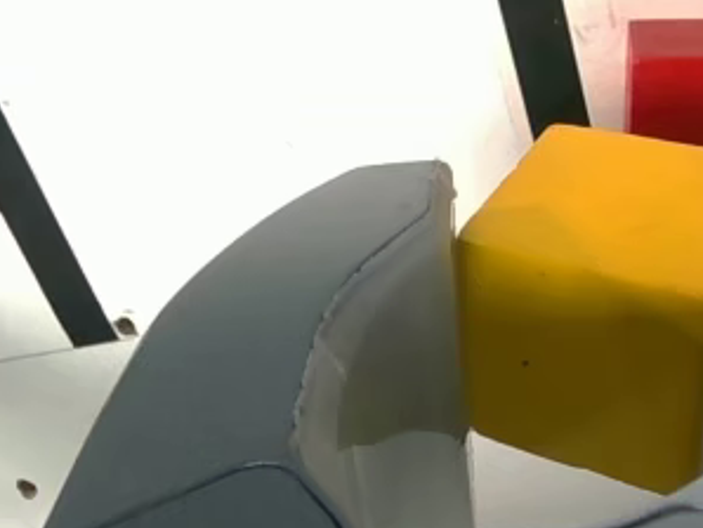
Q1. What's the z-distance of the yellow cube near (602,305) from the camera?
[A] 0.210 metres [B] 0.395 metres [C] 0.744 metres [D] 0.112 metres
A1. [D] 0.112 metres

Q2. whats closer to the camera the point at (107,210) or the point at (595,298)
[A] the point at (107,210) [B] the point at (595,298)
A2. [B] the point at (595,298)

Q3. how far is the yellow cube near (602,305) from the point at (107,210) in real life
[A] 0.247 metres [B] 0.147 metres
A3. [A] 0.247 metres

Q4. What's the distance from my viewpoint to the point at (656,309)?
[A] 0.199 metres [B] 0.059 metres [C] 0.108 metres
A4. [C] 0.108 metres

